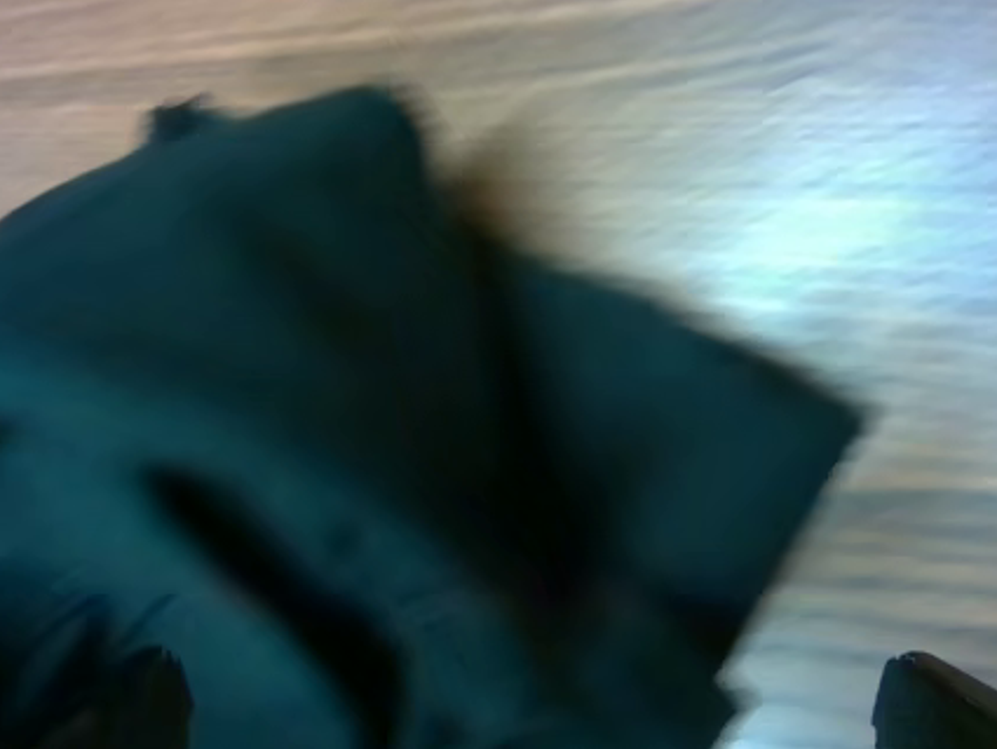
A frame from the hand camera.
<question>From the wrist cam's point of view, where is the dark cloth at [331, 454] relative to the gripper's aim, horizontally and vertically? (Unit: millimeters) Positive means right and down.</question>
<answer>(-32, -15)</answer>
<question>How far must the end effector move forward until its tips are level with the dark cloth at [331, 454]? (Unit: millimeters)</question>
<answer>36</answer>
